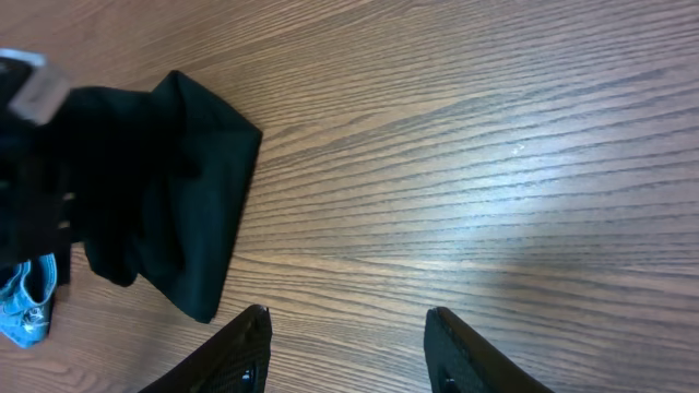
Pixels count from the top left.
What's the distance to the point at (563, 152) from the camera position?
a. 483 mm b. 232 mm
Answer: b. 232 mm
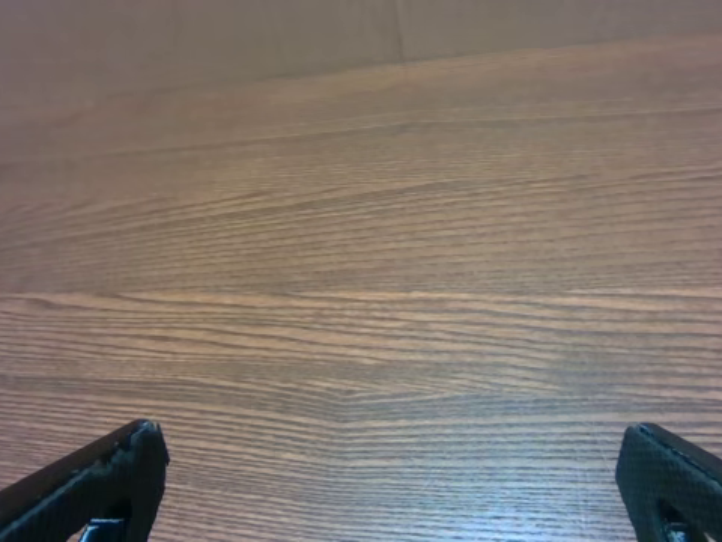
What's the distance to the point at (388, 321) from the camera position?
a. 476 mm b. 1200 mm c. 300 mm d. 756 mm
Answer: c. 300 mm
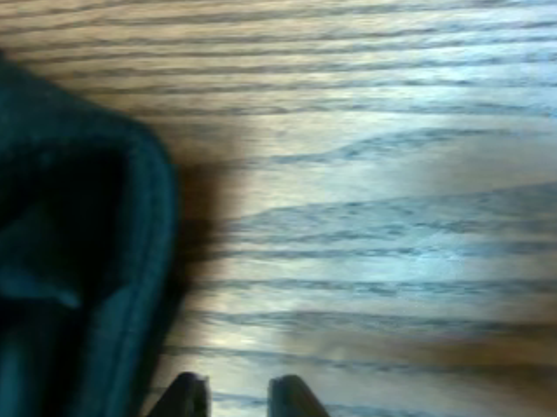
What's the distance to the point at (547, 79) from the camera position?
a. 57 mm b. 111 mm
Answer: b. 111 mm
